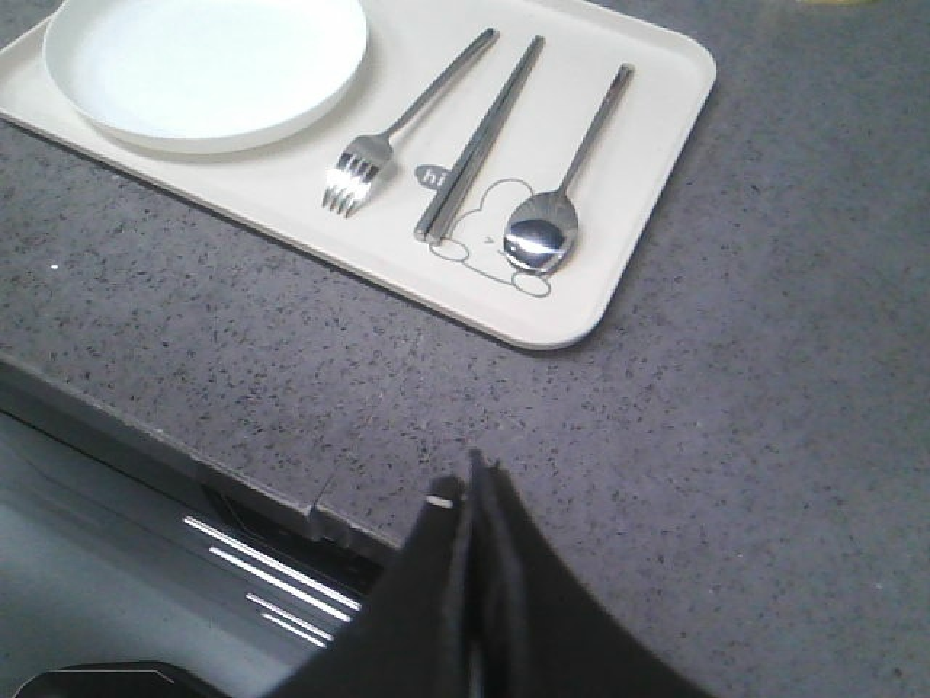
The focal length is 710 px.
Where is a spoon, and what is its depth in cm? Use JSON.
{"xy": [541, 233], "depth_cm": 37.7}
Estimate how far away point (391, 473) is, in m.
0.305
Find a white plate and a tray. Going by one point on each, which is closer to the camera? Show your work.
White plate: pixel (179, 76), depth ≈ 42.7 cm
Tray: pixel (266, 188), depth ≈ 38.7 cm
Compare the depths: 38.7 < 42.7
Answer: tray
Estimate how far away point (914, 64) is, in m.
0.488
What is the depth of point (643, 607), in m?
0.281
